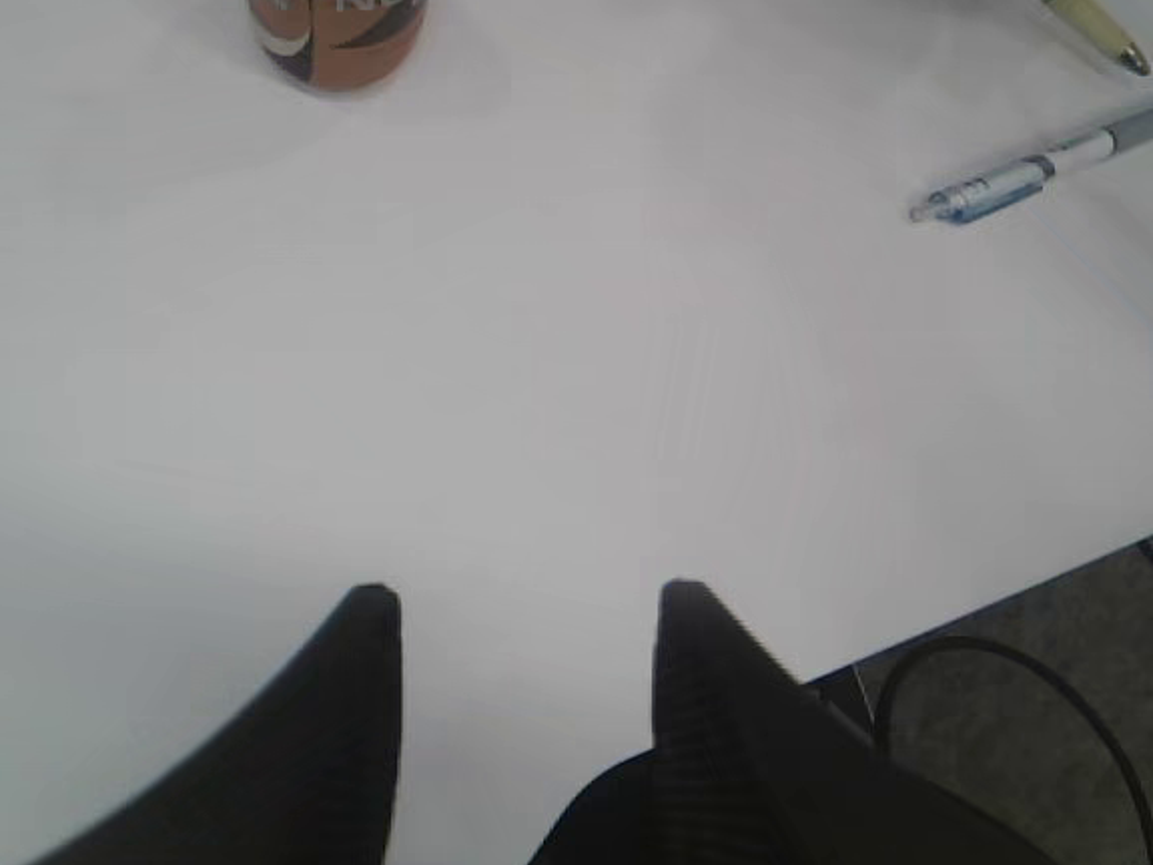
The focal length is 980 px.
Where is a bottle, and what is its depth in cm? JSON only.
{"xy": [339, 11], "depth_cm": 28.5}
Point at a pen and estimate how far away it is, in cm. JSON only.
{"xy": [1017, 181], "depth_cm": 38.4}
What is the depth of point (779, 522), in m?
0.351
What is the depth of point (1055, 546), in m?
0.374
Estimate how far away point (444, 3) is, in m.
0.353
